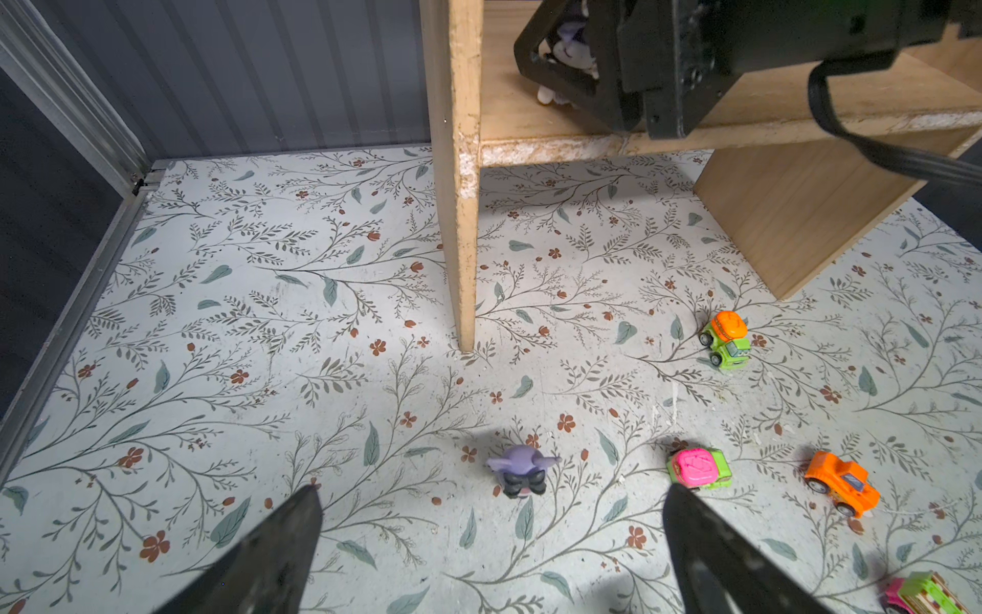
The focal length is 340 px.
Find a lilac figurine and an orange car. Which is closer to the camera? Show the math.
Lilac figurine: at (519, 467), depth ≈ 24.9 cm
Orange car: at (833, 476), depth ≈ 28.6 cm
Compare the depths: 24.9 < 28.6
Closer: lilac figurine
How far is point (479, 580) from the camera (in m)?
0.25
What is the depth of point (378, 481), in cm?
28.5
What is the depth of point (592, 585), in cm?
25.6
